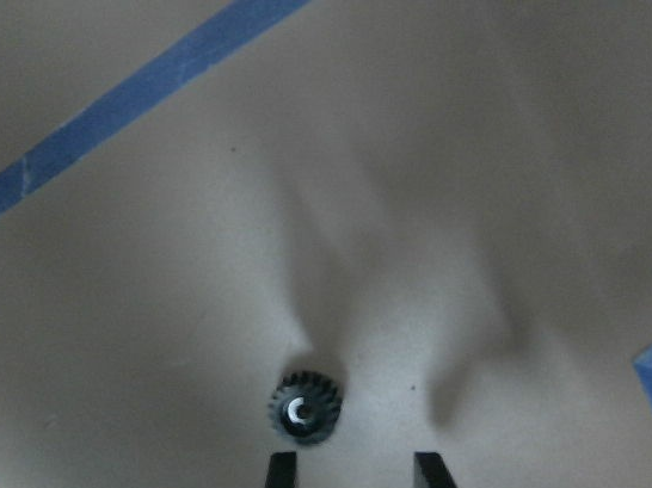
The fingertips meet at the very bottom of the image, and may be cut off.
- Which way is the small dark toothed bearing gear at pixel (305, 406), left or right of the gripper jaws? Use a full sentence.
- The small dark toothed bearing gear at pixel (305, 406) lies to the gripper's left.
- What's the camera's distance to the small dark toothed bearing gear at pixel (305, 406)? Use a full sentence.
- In camera coordinates, the small dark toothed bearing gear at pixel (305, 406) has a depth of 6.9 in.
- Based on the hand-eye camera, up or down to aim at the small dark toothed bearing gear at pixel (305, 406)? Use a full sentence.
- To point straight at the small dark toothed bearing gear at pixel (305, 406), the robot's hand shifts in its camera picture up.
